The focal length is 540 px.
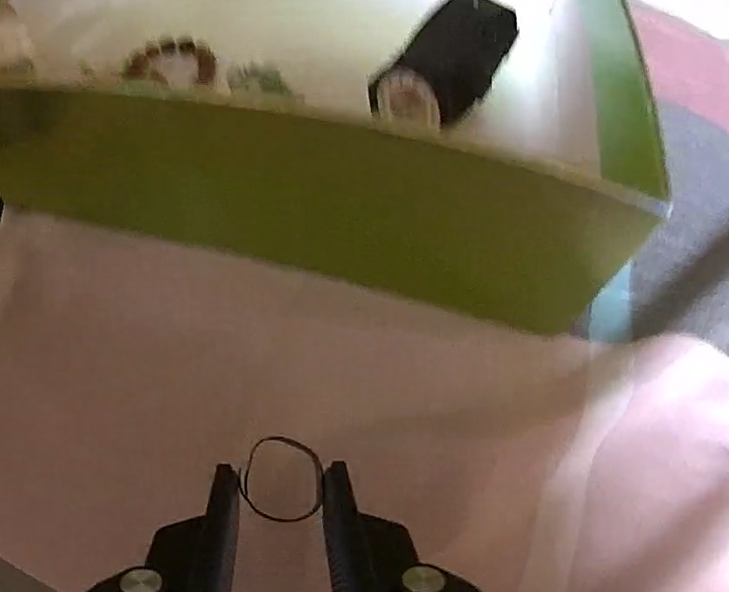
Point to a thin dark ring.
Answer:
(281, 440)

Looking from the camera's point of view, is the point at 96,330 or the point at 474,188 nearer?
the point at 474,188

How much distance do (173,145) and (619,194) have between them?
106mm

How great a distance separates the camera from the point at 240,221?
0.499ft

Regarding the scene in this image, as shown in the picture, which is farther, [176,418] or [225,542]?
[176,418]

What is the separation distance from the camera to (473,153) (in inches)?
4.26

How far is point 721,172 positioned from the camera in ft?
0.71

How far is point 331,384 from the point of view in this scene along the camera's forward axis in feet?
0.50

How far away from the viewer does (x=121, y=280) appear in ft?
0.54

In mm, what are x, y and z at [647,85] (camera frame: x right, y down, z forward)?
(79, -59, 125)

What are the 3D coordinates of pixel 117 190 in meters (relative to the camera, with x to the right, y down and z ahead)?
(-0.074, -0.034, 0.150)

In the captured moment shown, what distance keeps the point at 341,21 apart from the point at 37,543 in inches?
9.89

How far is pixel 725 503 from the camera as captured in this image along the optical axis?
14.4 cm

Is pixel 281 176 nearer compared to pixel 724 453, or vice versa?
pixel 281 176

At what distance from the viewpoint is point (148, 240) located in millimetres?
172

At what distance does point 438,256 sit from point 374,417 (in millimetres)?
49

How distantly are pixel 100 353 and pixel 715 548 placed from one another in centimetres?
21.4

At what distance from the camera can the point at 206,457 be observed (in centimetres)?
14.1
